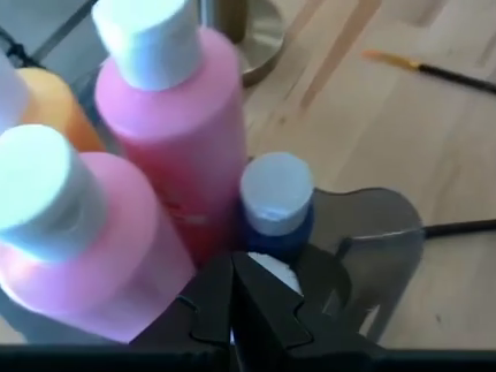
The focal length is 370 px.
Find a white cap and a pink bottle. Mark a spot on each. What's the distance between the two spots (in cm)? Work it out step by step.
White cap: pixel (30, 196), depth ≈ 7.8 cm
Pink bottle: pixel (92, 263), depth ≈ 9.6 cm
Difference in the image plane ≈ 1.9 cm
Depth difference = 9.6 - 7.8 = 1.8 cm
Total distance = sqrt(difference in the image plane^2 + depth difference^2) = sqrt(1.9^2 + 1.8^2) = 2.6 cm
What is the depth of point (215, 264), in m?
0.095
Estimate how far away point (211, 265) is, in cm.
9.4
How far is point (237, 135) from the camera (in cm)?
13.5
